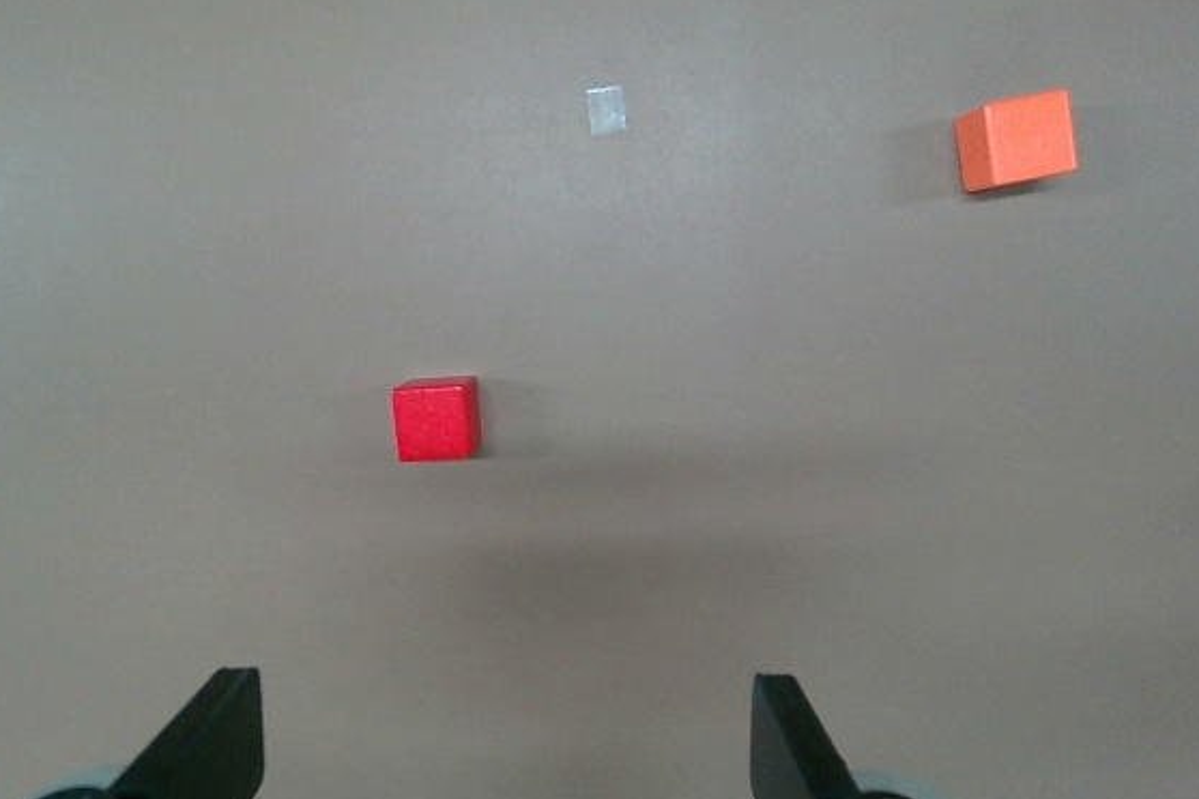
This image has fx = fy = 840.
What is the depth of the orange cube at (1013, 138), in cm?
50.0
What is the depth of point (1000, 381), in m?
0.560
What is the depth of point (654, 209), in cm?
56.5
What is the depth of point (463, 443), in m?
0.545
